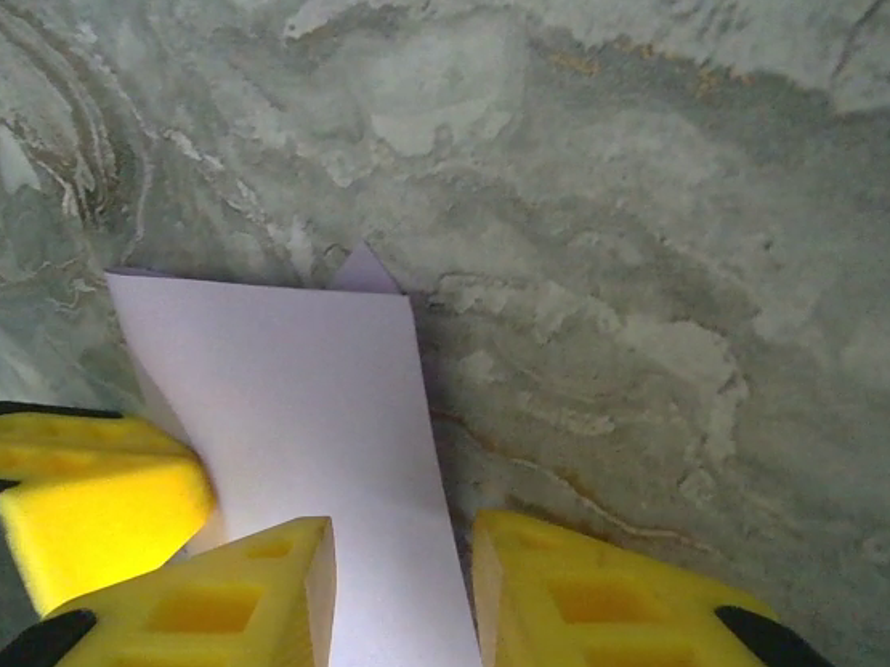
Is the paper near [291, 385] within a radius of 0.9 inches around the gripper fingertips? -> no
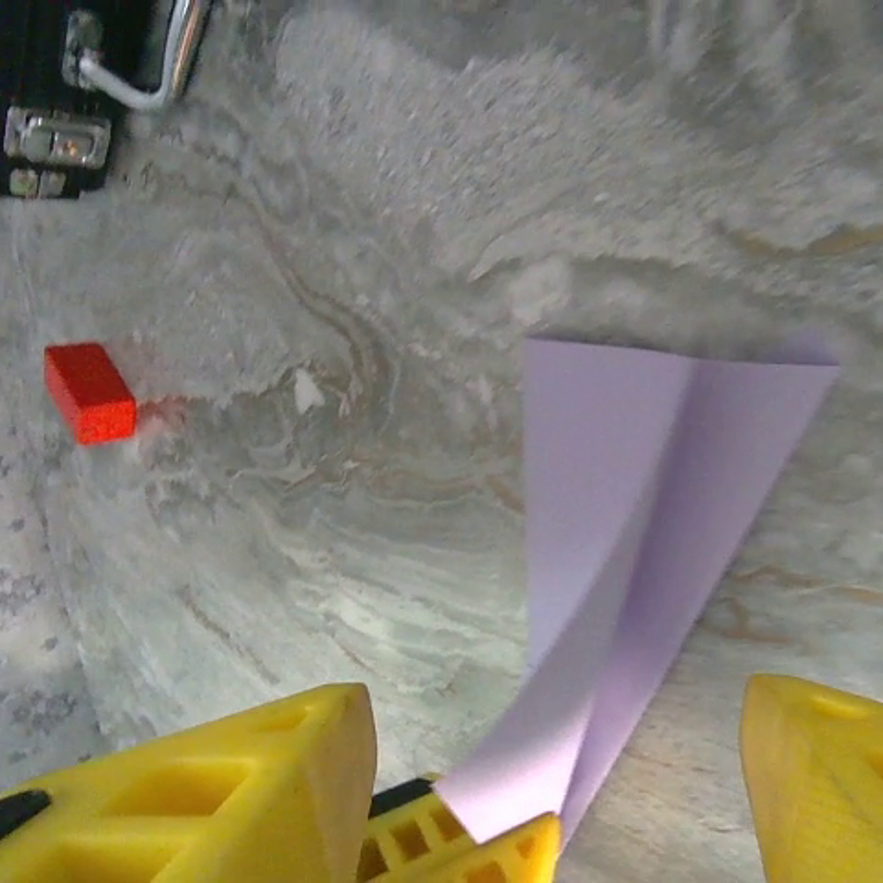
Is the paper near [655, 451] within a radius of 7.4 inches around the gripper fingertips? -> yes
